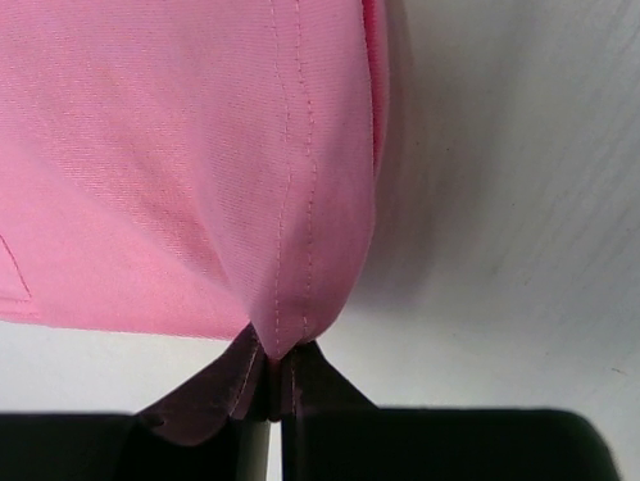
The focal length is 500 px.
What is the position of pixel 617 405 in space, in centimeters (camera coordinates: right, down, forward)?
(8.3, 4.6, 13.9)

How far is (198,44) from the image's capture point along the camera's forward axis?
0.112 m

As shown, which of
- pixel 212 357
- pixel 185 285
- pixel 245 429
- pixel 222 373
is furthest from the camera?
pixel 212 357

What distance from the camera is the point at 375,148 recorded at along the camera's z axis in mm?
111

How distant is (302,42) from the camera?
10.2 centimetres

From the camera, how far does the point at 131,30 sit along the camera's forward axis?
0.115 metres

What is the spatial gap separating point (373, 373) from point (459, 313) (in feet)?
0.146

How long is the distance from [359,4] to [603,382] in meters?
0.115

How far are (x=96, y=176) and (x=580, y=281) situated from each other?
131 millimetres

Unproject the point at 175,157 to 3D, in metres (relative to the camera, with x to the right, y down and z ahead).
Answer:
(-0.038, -0.022, 0.131)

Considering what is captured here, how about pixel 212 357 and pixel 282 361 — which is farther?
pixel 212 357

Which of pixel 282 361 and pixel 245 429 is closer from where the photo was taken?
pixel 245 429

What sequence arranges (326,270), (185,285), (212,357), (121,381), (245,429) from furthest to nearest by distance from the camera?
(121,381) → (212,357) → (185,285) → (326,270) → (245,429)

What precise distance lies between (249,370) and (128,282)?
91mm

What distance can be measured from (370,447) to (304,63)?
87 millimetres

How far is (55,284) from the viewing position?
0.611ft

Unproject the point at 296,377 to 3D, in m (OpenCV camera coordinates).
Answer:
(-0.004, 0.026, 0.095)

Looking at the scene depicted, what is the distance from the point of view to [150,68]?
11.9 cm

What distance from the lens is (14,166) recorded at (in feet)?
0.504

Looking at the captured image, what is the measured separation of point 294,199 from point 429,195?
0.032 m

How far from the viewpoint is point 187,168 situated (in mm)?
131

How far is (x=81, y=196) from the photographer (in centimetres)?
15.1

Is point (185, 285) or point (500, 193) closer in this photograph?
point (500, 193)
